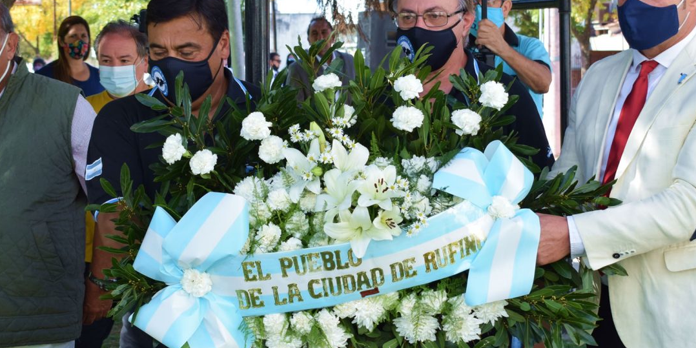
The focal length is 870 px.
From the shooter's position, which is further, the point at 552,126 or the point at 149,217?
the point at 552,126

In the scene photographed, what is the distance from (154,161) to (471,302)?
1.11 m

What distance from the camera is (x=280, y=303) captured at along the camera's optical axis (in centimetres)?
210

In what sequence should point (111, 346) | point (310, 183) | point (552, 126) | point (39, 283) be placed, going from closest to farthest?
point (310, 183) < point (39, 283) < point (111, 346) < point (552, 126)

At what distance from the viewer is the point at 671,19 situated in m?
2.51

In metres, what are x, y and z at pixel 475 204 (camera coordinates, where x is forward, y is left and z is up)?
(2.12, -0.31, -0.08)

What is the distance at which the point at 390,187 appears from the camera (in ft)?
6.46

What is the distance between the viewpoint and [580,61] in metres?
17.4

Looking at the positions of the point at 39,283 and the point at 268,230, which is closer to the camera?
the point at 268,230

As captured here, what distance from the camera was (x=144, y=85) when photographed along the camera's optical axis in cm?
491

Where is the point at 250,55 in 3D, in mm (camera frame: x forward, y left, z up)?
(3889, 433, 527)

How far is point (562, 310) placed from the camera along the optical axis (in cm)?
211

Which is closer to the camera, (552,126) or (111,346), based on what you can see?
(111,346)

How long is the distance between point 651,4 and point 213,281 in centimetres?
146

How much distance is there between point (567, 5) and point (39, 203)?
3514 millimetres

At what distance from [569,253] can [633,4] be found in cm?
79

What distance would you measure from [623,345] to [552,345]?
0.55 m

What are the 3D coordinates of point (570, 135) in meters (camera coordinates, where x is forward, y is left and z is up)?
(2.79, -0.70, 0.12)

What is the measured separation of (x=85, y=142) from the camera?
11.4 ft

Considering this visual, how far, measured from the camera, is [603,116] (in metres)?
2.66

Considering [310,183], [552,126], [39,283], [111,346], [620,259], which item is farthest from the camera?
[552,126]

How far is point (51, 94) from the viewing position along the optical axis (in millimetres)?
3518

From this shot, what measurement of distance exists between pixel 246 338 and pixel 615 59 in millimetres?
1506
